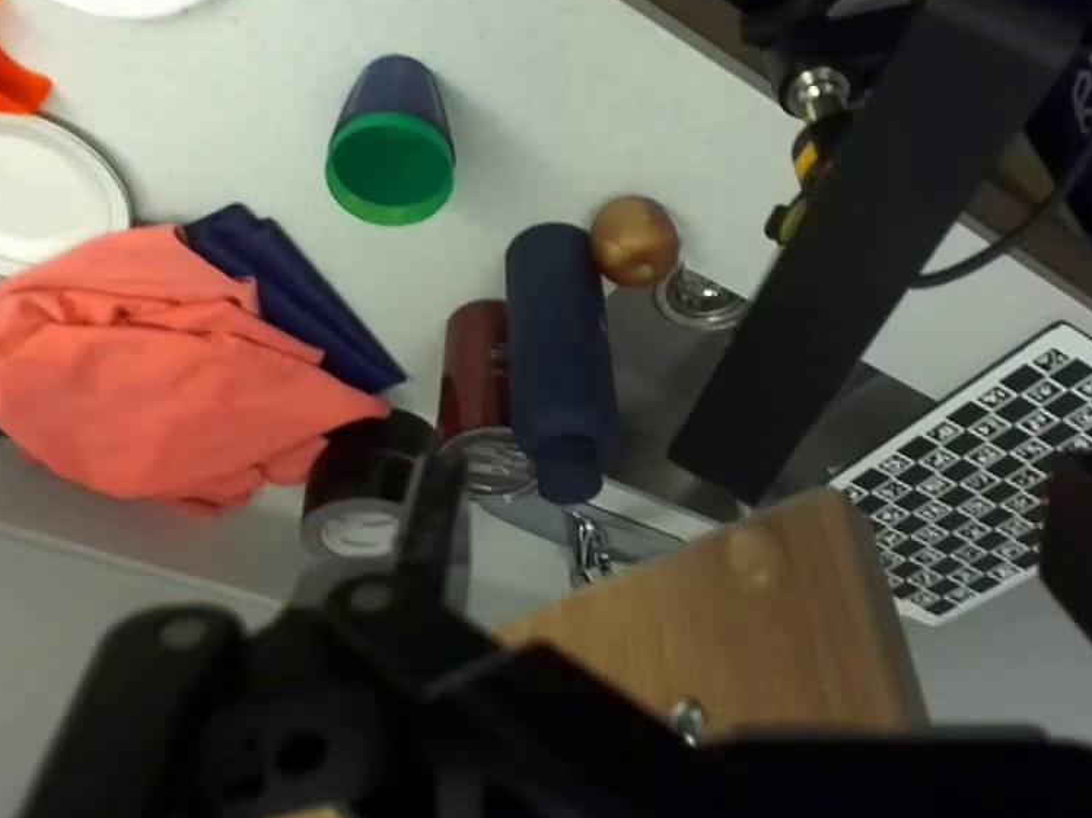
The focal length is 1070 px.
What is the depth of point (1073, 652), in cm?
121.1
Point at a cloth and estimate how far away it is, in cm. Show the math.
Pixel: (152, 392)
Edges: (30, 270), (265, 482)
Apparent size = sqrt((265 - 30)^2 + (482 - 270)^2) = 316 px
True size: about 27.3 cm
Distance = focal length * true size / apparent size = 1070 * 27.3 / 316 = 92.4 cm
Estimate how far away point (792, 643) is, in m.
0.206
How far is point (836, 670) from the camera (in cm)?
19.9
